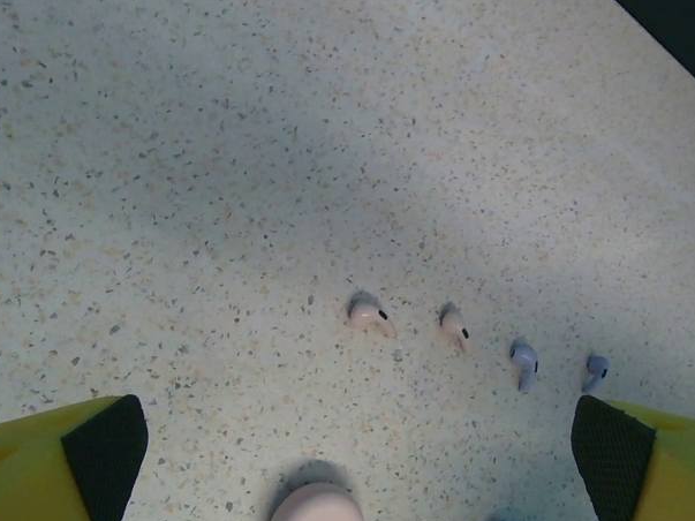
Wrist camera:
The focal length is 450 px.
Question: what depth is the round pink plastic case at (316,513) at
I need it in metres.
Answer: 0.209m

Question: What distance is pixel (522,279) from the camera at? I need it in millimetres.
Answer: 327mm

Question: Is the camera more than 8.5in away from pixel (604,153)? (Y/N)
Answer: Y

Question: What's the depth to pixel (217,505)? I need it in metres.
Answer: 0.206m

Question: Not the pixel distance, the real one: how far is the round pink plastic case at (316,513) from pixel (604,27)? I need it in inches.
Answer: 19.8in

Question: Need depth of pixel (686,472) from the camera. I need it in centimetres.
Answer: 6.6cm

